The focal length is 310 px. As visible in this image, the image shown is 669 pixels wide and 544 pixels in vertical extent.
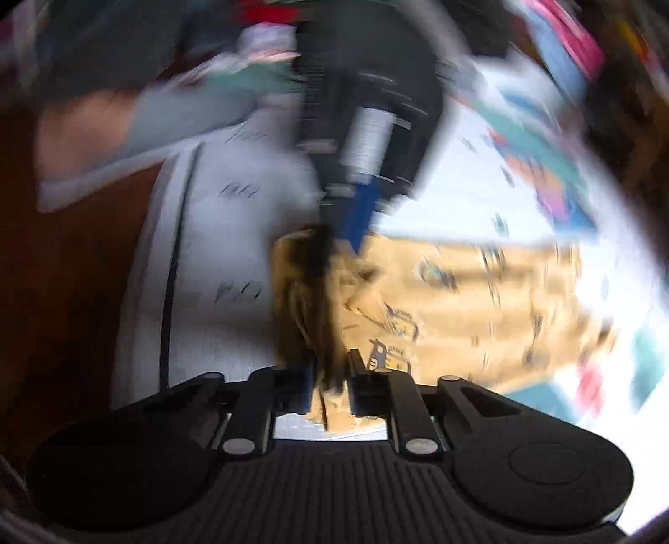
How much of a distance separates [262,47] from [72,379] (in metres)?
0.587

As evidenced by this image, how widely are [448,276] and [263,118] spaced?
26.4 cm

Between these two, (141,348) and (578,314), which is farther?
(578,314)

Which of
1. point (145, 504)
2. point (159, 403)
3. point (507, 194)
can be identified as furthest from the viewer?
point (507, 194)

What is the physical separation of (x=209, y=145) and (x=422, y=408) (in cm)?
29.1

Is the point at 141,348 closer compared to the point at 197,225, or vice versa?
the point at 141,348

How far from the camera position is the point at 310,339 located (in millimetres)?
144

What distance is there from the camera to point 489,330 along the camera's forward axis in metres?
0.197

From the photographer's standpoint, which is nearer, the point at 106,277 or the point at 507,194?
the point at 106,277

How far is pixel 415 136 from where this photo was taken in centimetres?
15.9

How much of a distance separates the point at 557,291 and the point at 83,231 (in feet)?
1.357

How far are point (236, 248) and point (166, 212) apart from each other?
0.222 feet

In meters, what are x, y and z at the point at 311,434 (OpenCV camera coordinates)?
(-0.008, 0.069, 0.129)

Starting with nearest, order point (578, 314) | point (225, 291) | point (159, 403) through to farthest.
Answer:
point (159, 403) → point (225, 291) → point (578, 314)

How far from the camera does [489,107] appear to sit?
586 millimetres

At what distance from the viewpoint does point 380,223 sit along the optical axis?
0.243m

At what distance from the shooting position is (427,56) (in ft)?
0.425

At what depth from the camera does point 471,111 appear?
51.0cm

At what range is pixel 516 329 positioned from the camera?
0.203 meters

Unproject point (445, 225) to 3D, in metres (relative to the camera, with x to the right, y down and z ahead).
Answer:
(0.103, -0.051, 0.260)

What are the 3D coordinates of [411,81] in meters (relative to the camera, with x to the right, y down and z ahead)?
(0.042, -0.103, 0.131)

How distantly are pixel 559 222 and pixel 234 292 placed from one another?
1.327 ft

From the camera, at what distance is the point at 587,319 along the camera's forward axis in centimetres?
22.9
